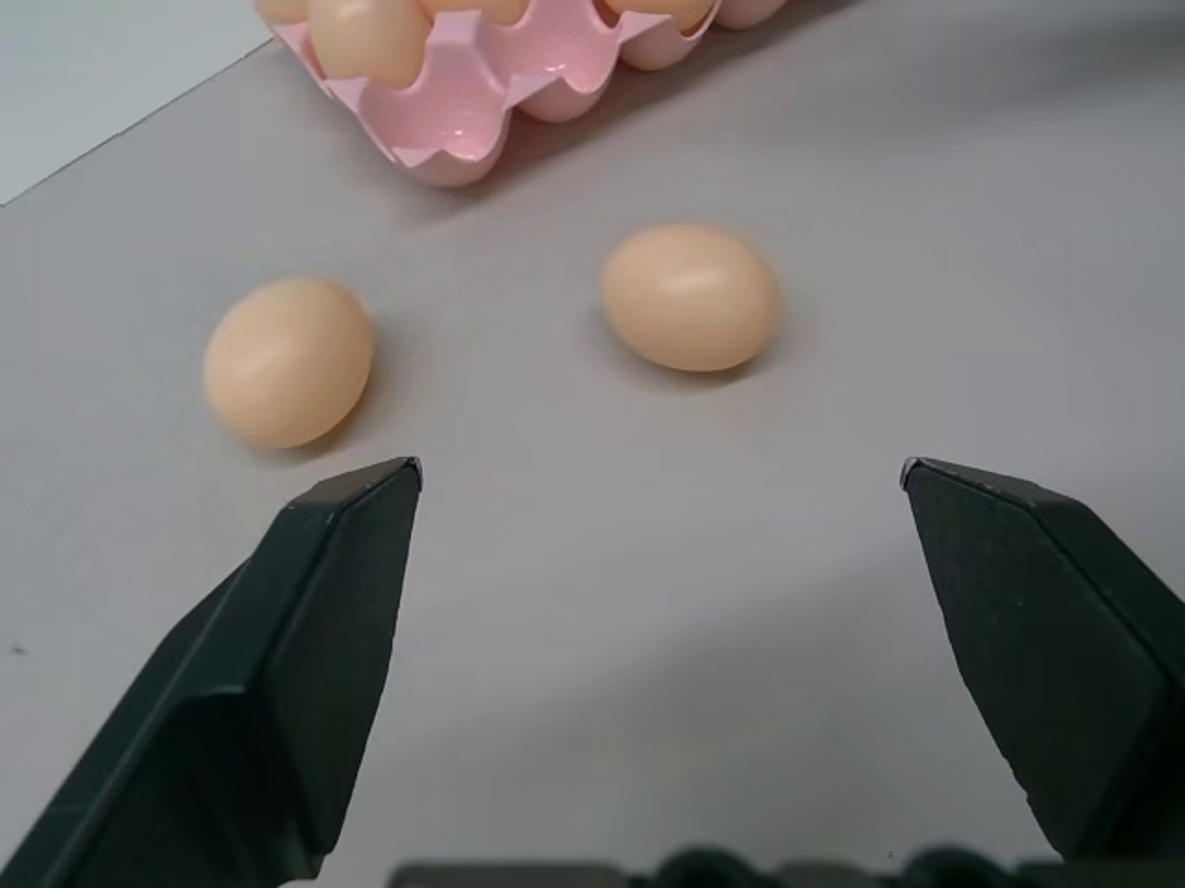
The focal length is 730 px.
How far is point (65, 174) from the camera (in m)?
0.279
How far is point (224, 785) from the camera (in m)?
0.061
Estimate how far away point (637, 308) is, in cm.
19.1
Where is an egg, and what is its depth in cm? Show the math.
Pixel: (289, 352)
Opposite edges: (204, 362), (371, 362)
Span in the image = 371 − 204 = 167 px
Actual span ≈ 4.2 cm
Distance from the camera = focal length × actual span ÷ span in the image = 730 × 4.2 ÷ 167 = 18.4 cm
